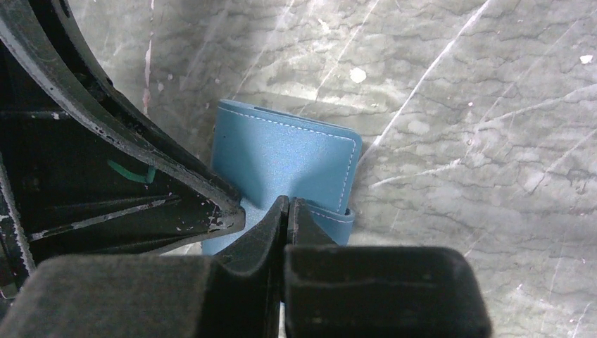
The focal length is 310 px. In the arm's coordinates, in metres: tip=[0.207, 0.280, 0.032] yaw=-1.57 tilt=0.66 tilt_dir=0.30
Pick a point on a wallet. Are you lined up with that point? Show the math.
Wallet: pixel (284, 154)
Where the gripper would land if lowered vertically: (297, 198)
Gap right in the image ≈ -0.006 m
Gap up in the image ≈ 0.024 m
Image right, in the arm's axes = (cos(yaw), sin(yaw)) = (cos(-1.57), sin(-1.57)) = (0.001, -1.000)
Image up, in the arm's axes = (-sin(yaw), cos(yaw)) = (1.000, 0.001)
Move = gap right * image right + gap up * image up = -0.006 * (0.001, -1.000) + 0.024 * (1.000, 0.001) = (0.024, 0.006) m
New position = tip + move = (0.207, 0.280) + (0.024, 0.006) = (0.231, 0.286) m
Length of the move = sqrt(0.024^2 + 0.006^2) = 0.025 m
Lined up (within 0.02 m)? 0.025 >= 0.02, so no
